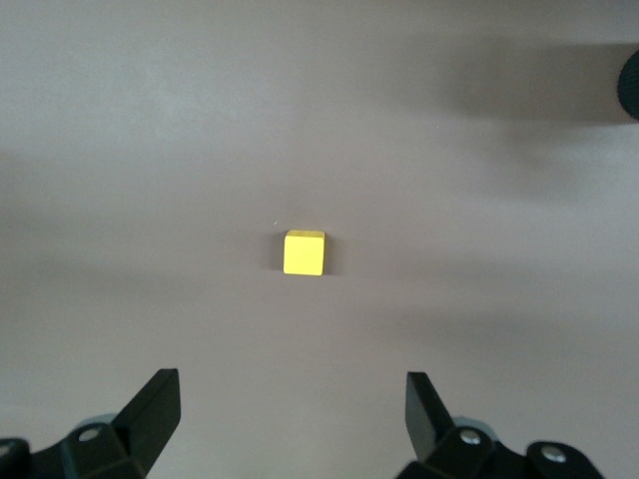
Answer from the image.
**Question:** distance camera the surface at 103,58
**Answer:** 497 mm

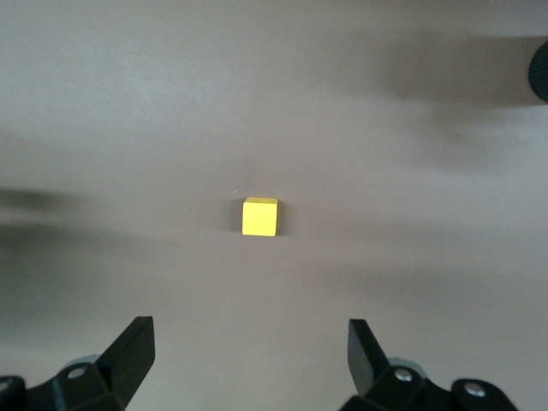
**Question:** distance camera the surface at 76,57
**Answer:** 499 mm

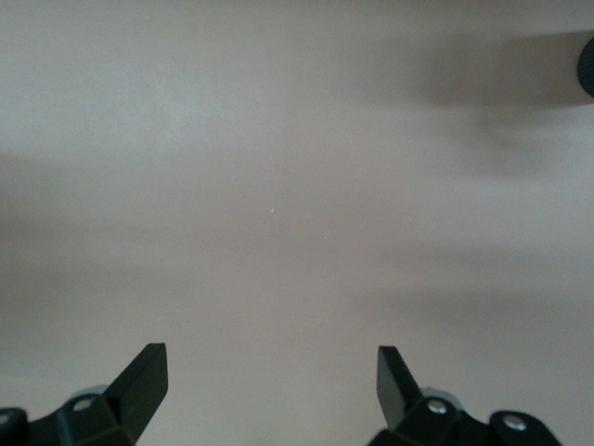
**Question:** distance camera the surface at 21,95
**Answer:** 557 mm

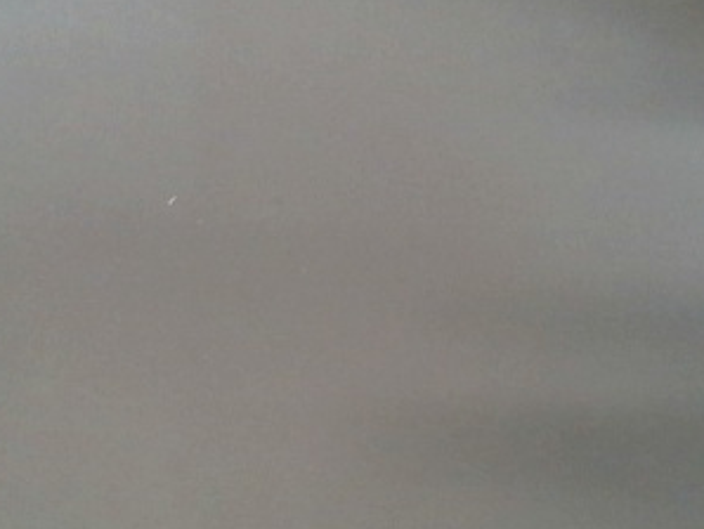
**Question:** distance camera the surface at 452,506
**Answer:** 598 mm

